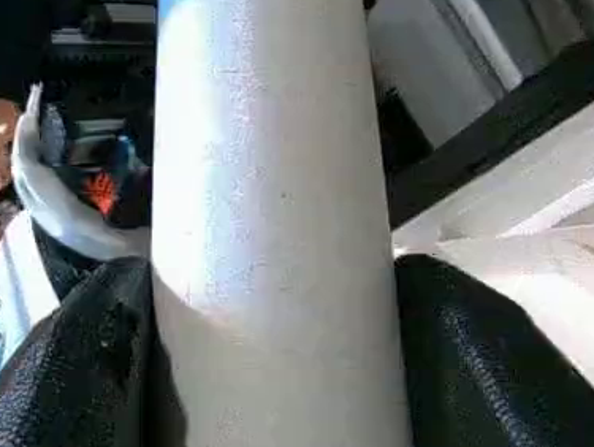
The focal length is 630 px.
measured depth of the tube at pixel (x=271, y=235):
85 mm.
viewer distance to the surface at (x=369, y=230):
94 mm.
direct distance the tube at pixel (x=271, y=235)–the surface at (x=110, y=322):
25 mm.
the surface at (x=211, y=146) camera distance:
91 mm.
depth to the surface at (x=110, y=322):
78 mm.
